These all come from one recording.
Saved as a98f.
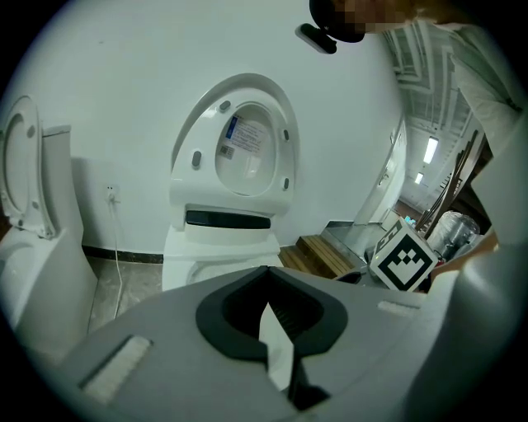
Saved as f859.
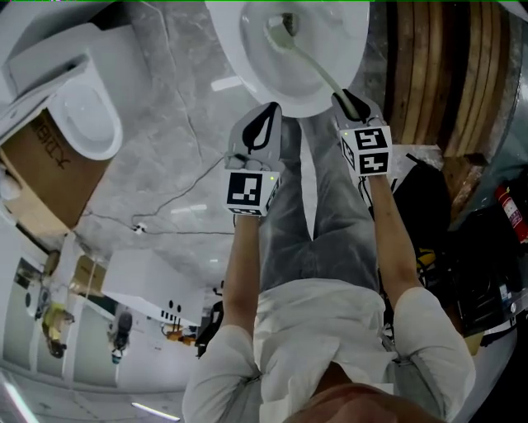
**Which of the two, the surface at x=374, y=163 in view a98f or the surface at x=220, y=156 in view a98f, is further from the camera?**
The surface at x=374, y=163 in view a98f

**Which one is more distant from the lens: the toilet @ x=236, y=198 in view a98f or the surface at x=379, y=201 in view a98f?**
The surface at x=379, y=201 in view a98f

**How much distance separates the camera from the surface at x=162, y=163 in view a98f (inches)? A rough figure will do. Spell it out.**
Fifteen inches

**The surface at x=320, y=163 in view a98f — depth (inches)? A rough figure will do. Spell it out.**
Thirty inches

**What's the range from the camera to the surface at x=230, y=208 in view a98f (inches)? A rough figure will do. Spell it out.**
Fourteen inches

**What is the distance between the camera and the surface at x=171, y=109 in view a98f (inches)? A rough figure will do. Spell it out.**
Twelve inches

